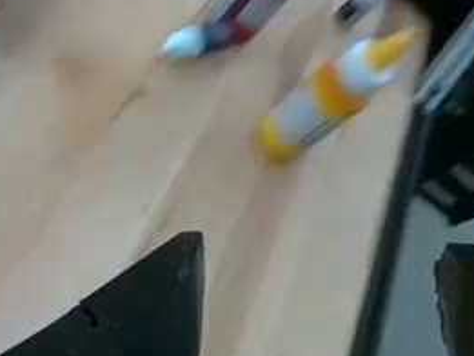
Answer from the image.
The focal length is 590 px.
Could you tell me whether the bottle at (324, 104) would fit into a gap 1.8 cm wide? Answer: No.
